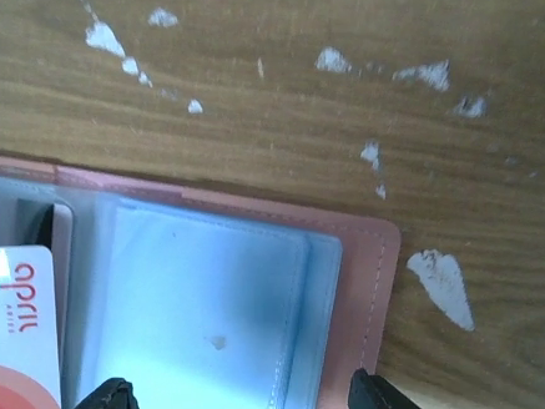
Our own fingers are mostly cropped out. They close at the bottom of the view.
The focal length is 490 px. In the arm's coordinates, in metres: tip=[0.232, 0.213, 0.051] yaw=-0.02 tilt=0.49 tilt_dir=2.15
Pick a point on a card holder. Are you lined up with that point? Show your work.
Card holder: pixel (203, 307)
Spot straight below the gripper: (283, 353)
Error right in the image ≈ -0.021 m
Error up in the image ≈ 0.012 m
Image right, in the arm's axes = (cos(yaw), sin(yaw)) = (cos(-0.02), sin(-0.02)) = (1.000, -0.020)
Image up, in the arm's axes = (-sin(yaw), cos(yaw)) = (0.020, 1.000)
Move = error right * image right + error up * image up = -0.021 * (1.000, -0.020) + 0.012 * (0.020, 1.000) = (-0.021, 0.012) m
Goal = tip + move = (0.232, 0.213) + (-0.021, 0.012) = (0.211, 0.225) m
Length of the move = sqrt((-0.021)^2 + 0.012^2) = 0.024 m
Lined up (within 0.02 m)? 0.024 >= 0.02, so no
